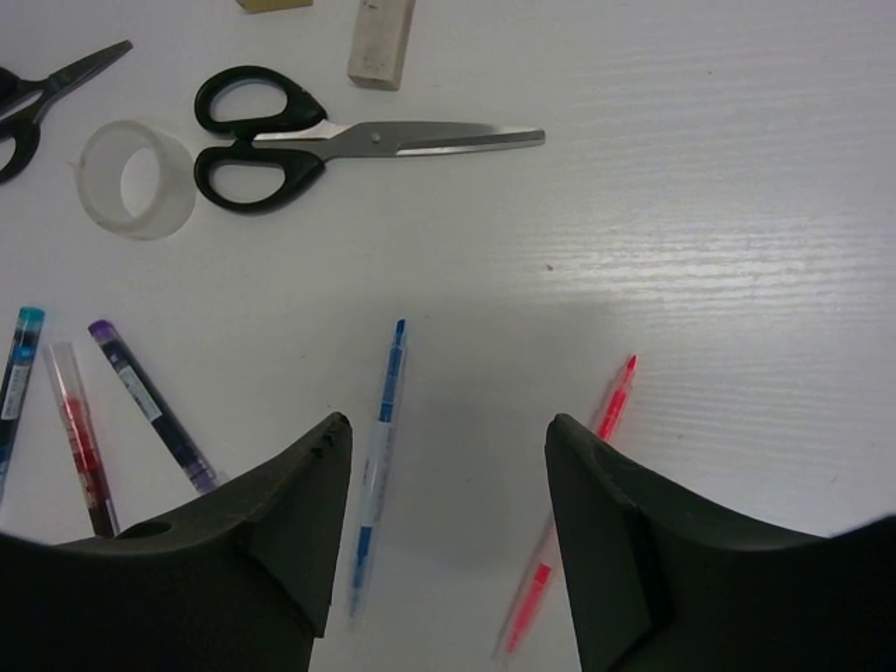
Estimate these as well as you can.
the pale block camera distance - 0.226 m
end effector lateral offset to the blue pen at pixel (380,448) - left 0.031 m
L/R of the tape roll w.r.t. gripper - left
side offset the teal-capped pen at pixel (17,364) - left 0.221 m
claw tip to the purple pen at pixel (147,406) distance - 0.184 m
